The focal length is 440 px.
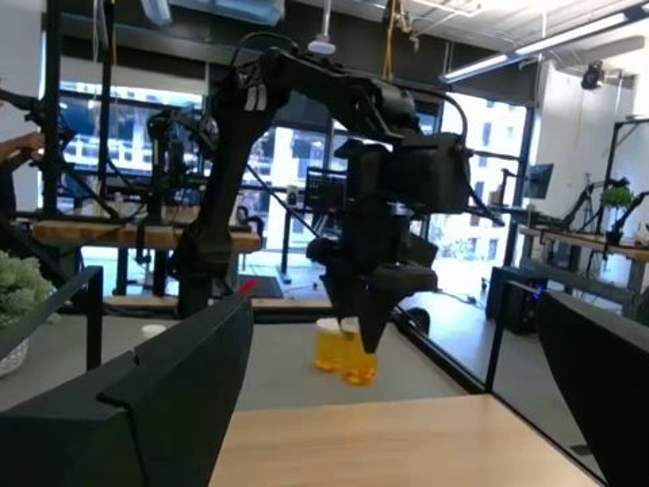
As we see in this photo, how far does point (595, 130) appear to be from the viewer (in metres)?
4.102

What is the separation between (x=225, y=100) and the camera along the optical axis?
59.2 centimetres

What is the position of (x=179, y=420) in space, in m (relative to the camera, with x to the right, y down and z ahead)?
(-0.023, 0.029, 0.074)

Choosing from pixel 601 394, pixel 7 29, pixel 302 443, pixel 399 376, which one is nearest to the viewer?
pixel 601 394

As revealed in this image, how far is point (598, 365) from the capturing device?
3.22 inches

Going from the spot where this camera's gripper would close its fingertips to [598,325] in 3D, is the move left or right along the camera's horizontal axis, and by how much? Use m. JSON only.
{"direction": "right", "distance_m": 0.034}

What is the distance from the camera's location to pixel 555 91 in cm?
413.9

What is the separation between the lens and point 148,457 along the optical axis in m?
0.065

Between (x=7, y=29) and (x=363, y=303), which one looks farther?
(x=7, y=29)

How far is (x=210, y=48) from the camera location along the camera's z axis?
13.099ft

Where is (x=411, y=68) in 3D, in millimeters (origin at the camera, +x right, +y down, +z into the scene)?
(882, -1756, 4329)

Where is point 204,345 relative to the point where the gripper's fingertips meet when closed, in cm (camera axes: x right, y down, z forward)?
(-4.2, 0.0, -2.6)

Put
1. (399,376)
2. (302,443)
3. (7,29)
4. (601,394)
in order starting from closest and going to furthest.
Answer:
1. (601,394)
2. (302,443)
3. (399,376)
4. (7,29)

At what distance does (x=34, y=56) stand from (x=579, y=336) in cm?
384.1

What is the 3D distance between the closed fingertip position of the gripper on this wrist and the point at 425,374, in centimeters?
54.3

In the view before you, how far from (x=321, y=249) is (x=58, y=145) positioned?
57.29 inches

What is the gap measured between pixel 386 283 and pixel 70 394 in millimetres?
366

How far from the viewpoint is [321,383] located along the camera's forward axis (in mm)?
559

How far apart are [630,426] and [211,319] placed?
81 mm

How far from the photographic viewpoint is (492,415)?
48.6 cm

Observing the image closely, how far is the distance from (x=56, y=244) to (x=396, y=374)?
130.3 centimetres

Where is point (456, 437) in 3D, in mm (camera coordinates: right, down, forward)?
(137, 201, 443)

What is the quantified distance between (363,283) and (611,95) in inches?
189.73

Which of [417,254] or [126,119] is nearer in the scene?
[417,254]

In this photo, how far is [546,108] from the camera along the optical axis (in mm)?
4164

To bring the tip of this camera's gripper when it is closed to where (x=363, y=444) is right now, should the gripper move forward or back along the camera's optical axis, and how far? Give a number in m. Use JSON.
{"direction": "forward", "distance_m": 0.310}
